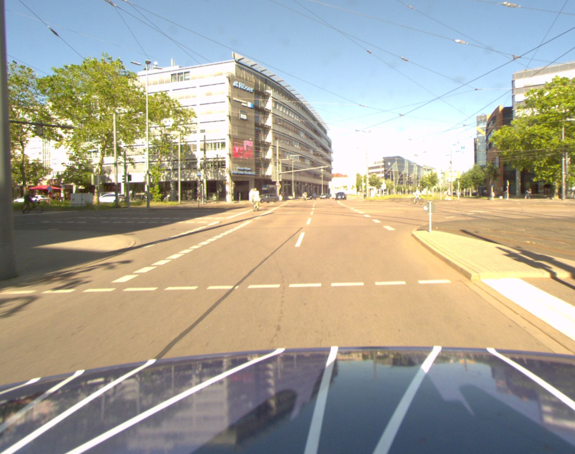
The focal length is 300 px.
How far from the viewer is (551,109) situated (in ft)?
130

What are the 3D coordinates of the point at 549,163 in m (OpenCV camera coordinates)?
(44.57, -10.47, 44.55)

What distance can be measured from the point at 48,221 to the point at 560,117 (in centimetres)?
6044

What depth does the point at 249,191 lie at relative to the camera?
62179mm

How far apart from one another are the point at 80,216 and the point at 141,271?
19.9 metres

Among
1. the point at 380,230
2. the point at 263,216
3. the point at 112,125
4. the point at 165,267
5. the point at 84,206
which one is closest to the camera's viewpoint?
the point at 165,267

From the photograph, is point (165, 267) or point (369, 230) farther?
point (369, 230)

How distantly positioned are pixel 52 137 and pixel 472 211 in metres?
38.2

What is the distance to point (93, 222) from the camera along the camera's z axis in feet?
65.1

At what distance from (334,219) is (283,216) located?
3705 mm

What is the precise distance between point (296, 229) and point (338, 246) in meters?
4.87

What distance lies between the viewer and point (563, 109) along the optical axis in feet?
125

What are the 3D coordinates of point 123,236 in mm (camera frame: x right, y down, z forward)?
(-6683, 293, 14188)

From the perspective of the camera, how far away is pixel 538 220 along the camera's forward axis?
542 inches

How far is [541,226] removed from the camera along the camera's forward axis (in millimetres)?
11657

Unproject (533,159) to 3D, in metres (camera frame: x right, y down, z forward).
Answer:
(43.09, -11.64, 46.35)

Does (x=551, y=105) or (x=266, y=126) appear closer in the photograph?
(x=551, y=105)

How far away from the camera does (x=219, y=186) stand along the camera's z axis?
192ft

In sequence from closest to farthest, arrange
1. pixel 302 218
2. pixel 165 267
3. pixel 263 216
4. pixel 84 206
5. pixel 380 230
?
pixel 165 267, pixel 380 230, pixel 302 218, pixel 263 216, pixel 84 206

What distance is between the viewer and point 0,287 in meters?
6.92

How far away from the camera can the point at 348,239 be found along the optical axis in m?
10.3

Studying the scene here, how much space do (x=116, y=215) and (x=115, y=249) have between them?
14.8m

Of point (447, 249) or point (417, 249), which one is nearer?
point (447, 249)
